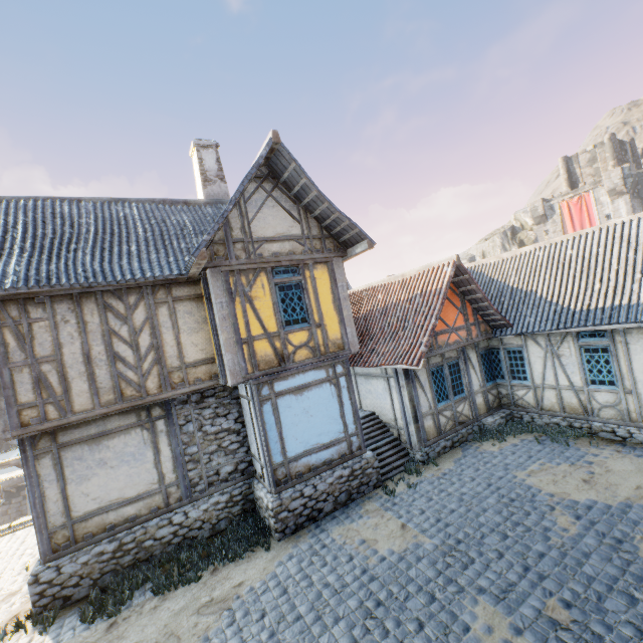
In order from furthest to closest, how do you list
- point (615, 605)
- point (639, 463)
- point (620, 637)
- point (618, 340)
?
point (618, 340), point (639, 463), point (615, 605), point (620, 637)

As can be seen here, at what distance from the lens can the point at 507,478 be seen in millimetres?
8641

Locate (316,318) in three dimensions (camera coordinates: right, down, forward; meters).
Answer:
(-0.13, -0.07, 9.47)

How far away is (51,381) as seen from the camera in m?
7.12

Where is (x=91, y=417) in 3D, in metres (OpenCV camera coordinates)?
(-5.32, 2.22, 7.45)

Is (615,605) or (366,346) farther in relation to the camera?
(366,346)

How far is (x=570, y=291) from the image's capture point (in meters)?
10.5

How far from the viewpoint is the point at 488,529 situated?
6.93 m

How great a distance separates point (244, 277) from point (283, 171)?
10.4 feet

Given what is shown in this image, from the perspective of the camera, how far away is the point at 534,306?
36.9 ft

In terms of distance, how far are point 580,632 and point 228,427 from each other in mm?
8111

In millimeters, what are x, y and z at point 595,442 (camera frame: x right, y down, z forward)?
(8150, 3604, 9570)

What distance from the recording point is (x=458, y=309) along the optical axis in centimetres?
1123

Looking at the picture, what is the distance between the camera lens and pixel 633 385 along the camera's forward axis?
907 cm

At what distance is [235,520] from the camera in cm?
901

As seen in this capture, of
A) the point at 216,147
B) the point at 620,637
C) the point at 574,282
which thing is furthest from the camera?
the point at 216,147

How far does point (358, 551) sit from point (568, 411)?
844 centimetres

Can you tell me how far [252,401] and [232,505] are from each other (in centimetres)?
323

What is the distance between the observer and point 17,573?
880cm

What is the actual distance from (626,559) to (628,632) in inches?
60.4

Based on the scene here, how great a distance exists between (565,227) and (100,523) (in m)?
48.2

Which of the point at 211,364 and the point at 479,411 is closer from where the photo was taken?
the point at 211,364
